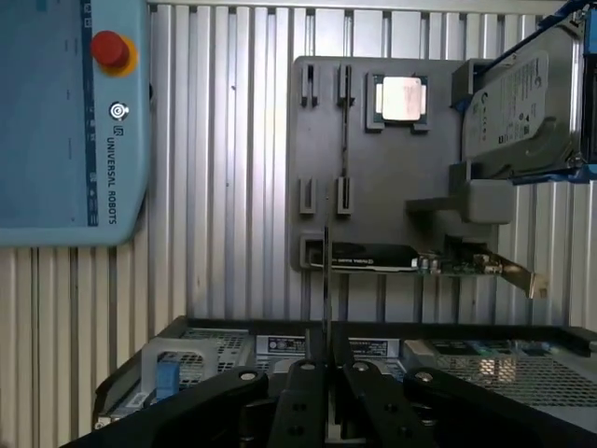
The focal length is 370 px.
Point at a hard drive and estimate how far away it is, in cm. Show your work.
Location: (520, 123)
Opposite edges: (522, 48), (525, 176)
Size in pixels = sqrt((525 - 522)^2 + (176 - 48)^2) = 128 px
True size ≈ 9.9 cm
Depth = focal length * true size / size in pixels = 370 * 9.9 / 128 = 28.6 cm
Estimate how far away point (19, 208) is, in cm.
33.9
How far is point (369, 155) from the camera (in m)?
0.371
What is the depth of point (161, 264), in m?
0.377
